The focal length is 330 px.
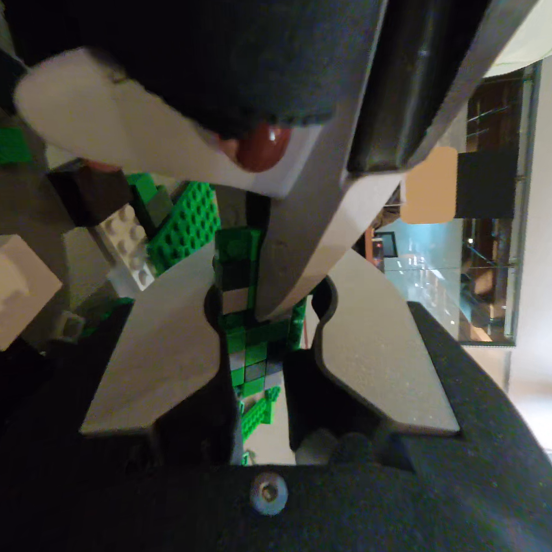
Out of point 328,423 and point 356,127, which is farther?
point 328,423

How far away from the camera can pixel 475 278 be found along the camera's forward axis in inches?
146.34

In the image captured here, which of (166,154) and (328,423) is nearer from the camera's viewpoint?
(166,154)

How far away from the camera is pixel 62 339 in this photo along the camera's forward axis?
0.289ft

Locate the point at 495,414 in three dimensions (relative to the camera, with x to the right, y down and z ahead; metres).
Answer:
(0.043, 0.027, 0.066)

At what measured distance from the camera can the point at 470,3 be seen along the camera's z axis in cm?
4.0

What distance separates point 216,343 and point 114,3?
0.214 feet

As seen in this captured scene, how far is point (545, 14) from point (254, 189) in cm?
41.4

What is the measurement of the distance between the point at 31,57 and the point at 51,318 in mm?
60

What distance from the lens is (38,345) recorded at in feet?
0.274

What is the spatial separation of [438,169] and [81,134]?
1.678 meters

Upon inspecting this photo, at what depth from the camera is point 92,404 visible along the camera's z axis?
0.220 ft

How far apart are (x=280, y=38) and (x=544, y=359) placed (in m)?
4.859

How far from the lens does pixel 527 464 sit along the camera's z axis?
0.058 meters

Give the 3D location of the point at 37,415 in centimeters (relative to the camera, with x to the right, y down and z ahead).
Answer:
(-4.7, 2.7, 6.5)

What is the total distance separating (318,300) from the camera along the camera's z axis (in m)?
0.108

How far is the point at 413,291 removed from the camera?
3911mm

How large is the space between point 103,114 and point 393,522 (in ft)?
0.228

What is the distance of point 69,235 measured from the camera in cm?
9.3

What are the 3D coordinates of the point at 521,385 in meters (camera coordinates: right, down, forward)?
(2.867, 1.264, 3.882)
